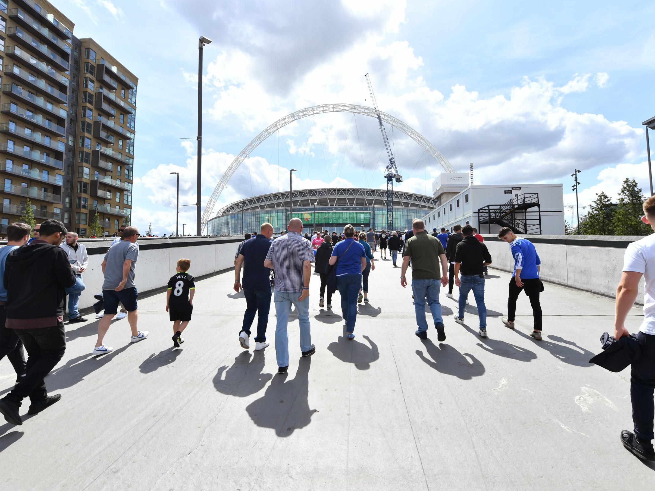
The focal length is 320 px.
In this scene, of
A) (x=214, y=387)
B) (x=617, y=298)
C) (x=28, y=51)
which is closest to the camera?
(x=617, y=298)

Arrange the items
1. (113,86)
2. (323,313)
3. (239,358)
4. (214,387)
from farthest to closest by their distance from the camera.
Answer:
(113,86), (323,313), (239,358), (214,387)

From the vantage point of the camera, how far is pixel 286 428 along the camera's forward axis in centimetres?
273

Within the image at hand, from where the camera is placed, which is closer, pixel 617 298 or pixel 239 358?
pixel 617 298

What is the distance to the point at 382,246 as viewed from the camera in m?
21.8

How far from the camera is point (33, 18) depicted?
41290 mm

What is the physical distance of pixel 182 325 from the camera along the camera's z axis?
16.4 feet

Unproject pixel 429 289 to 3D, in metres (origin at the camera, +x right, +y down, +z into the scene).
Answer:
(1.63, 0.70, 5.12)

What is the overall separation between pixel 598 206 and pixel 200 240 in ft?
119

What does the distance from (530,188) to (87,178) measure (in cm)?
5952

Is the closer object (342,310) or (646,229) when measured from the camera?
(342,310)

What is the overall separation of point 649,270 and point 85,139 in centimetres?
6298

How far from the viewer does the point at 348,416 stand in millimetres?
2919

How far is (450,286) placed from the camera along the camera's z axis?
358 inches

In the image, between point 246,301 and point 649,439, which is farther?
point 246,301

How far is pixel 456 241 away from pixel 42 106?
54.8 m

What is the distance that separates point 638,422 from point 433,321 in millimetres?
3789

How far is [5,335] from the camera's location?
10.4ft

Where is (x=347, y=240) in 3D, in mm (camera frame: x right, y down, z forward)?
(358, -83, 5811)

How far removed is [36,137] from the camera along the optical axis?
4074cm

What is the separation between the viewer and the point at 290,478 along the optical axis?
2.17 metres

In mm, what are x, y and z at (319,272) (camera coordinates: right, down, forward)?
(-180, 628, 7366)

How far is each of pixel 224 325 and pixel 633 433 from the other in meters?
5.60
